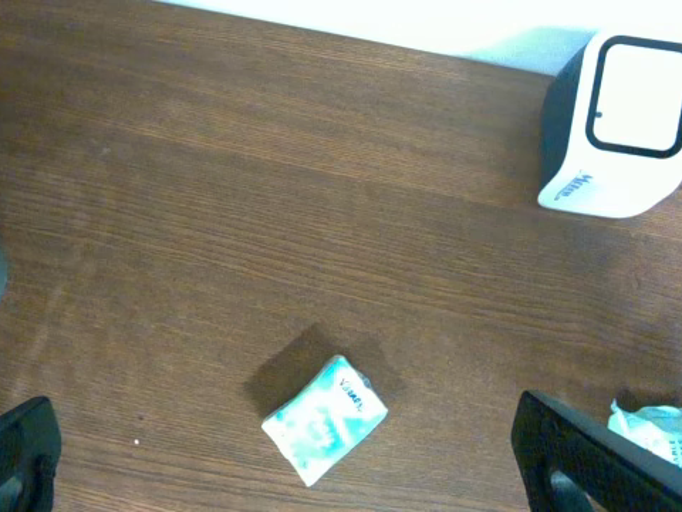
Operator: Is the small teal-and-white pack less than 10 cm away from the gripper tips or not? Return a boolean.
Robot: false
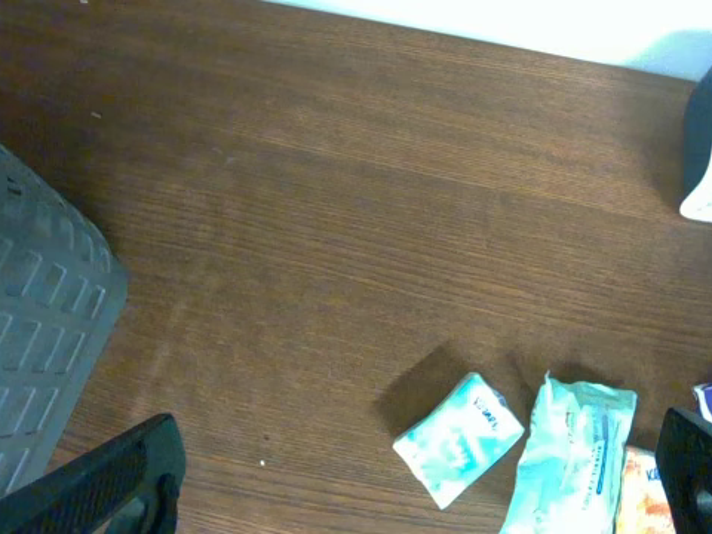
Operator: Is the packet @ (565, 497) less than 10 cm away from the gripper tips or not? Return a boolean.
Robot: false
